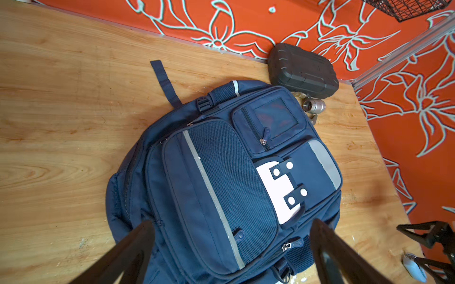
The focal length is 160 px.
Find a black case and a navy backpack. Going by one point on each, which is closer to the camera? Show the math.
Black case: pixel (301, 70), depth ~ 49.7 cm
Navy backpack: pixel (229, 173), depth ~ 29.4 cm
Compare the depths: 29.4 < 49.7
Answer: navy backpack
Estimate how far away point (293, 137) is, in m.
0.376
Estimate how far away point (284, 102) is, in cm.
39.9
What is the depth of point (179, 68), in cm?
41.7
